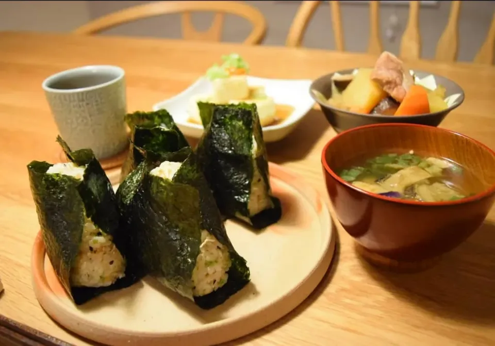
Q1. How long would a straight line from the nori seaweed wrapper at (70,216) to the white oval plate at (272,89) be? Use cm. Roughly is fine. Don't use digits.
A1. thirty-four centimetres

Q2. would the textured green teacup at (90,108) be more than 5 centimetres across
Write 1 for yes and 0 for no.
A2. 1

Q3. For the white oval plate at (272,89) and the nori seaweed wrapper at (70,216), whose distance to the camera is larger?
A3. the white oval plate

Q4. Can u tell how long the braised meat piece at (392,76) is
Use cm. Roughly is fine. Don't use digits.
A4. four centimetres

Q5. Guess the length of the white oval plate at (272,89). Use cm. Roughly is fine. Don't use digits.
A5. seventeen centimetres

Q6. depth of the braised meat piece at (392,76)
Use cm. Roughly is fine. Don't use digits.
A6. sixty centimetres

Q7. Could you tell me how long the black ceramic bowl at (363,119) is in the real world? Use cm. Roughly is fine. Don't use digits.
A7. twelve centimetres

